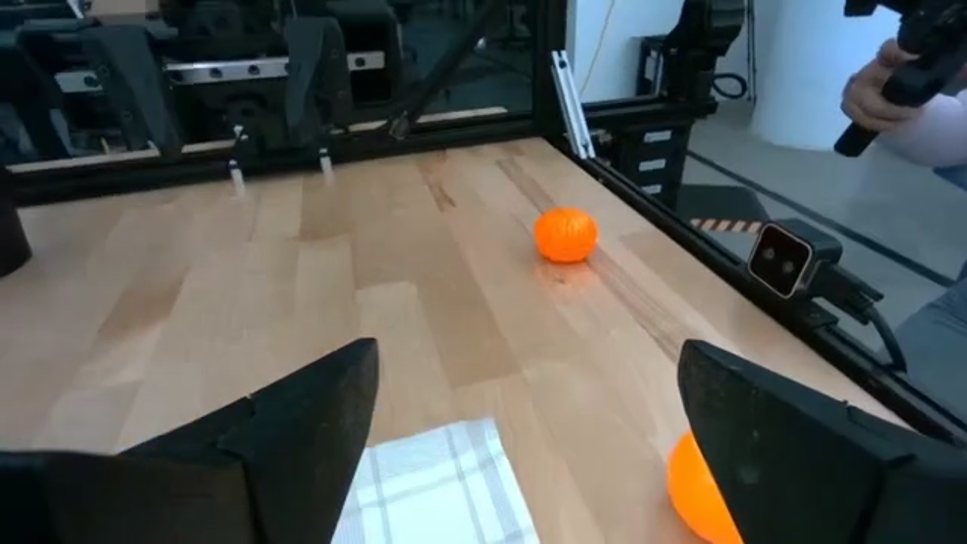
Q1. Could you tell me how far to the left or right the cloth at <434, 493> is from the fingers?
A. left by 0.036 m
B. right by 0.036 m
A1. A. left by 0.036 m

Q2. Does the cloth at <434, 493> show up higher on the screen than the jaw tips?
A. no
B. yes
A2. A. no

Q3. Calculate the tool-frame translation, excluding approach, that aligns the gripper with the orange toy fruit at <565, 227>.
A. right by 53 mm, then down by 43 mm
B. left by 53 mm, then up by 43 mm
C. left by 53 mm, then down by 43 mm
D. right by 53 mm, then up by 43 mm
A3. A. right by 53 mm, then down by 43 mm

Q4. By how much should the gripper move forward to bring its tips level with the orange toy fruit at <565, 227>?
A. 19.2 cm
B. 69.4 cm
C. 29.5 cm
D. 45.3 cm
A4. C. 29.5 cm

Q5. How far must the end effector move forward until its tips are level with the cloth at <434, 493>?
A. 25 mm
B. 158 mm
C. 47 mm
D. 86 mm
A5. D. 86 mm

